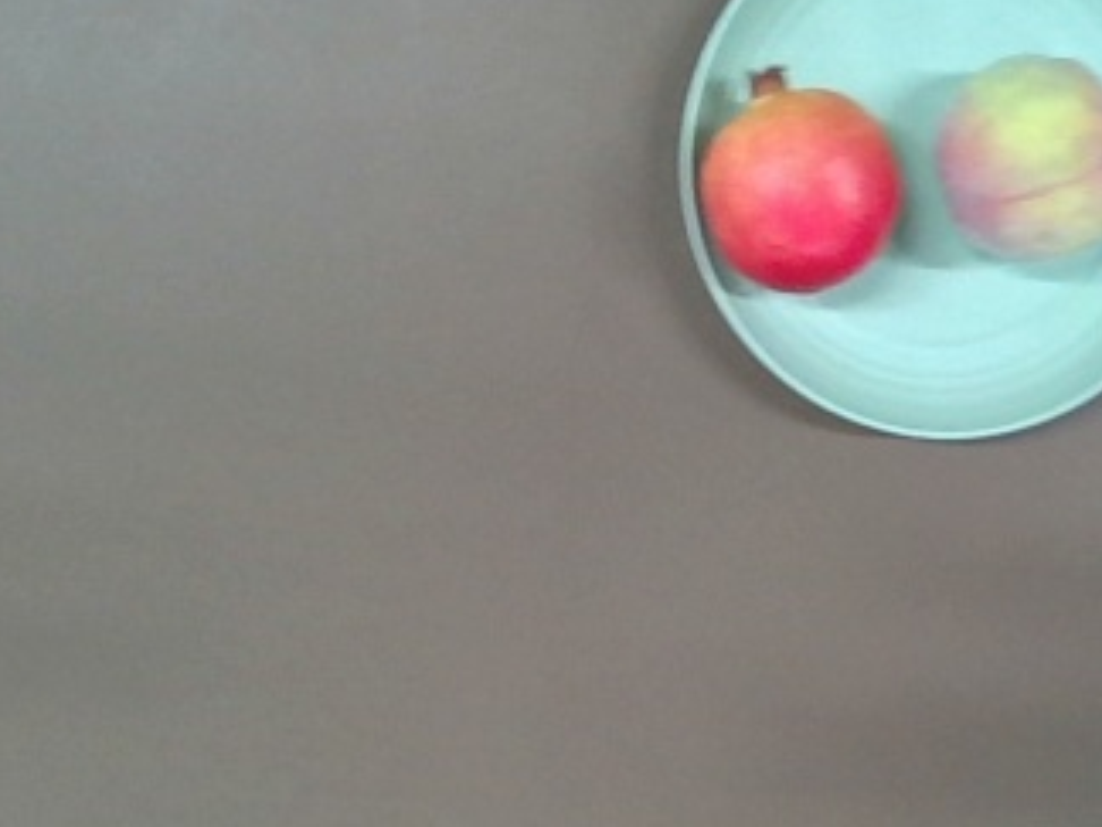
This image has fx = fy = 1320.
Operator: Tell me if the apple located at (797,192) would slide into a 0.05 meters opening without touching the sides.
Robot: no
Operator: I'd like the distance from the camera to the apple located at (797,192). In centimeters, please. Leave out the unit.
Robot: 49.9
